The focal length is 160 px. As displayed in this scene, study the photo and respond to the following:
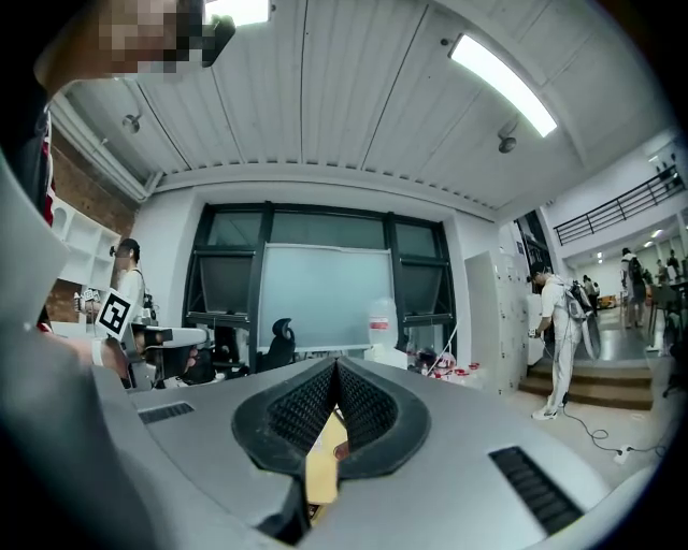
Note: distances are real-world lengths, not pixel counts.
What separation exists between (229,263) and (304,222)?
1.113m

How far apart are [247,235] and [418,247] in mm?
2488

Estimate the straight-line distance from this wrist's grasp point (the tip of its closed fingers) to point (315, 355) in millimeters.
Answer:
1927

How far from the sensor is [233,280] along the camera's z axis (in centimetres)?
181.4

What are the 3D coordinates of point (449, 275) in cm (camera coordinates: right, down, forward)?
(160.6, -2.0, 213.6)

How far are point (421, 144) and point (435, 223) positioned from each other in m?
1.360

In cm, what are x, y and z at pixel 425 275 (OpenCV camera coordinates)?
(123.2, -2.0, 222.0)

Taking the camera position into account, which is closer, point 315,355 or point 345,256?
point 315,355

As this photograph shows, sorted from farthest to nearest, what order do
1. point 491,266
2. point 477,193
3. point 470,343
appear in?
point 477,193 → point 470,343 → point 491,266

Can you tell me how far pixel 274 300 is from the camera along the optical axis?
178.9 centimetres

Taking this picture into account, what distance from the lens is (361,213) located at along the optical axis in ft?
7.181

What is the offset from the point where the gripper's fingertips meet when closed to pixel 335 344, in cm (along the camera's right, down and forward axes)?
(-4.9, 72.8, 169.5)

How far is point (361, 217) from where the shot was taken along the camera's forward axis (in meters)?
2.230

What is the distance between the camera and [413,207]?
207.8cm

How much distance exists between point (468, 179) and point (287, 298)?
2851 mm

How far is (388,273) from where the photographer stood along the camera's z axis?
208.7 cm

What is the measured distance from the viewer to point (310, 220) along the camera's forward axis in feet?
7.014

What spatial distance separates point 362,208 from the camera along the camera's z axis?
85.31 inches

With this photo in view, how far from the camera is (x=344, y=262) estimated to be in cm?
201.9

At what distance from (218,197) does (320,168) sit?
4.538 ft

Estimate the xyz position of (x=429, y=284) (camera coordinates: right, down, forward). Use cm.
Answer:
(131.9, 10.8, 224.5)

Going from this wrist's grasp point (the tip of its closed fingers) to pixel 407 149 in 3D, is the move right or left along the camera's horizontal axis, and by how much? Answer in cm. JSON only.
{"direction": "right", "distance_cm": 74.8}

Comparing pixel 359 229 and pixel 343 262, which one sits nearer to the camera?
pixel 343 262

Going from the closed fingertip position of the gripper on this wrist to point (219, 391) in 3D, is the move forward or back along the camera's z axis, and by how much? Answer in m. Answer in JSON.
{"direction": "back", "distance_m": 0.052}

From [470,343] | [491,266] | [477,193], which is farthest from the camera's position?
[477,193]

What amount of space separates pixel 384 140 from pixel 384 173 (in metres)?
0.491
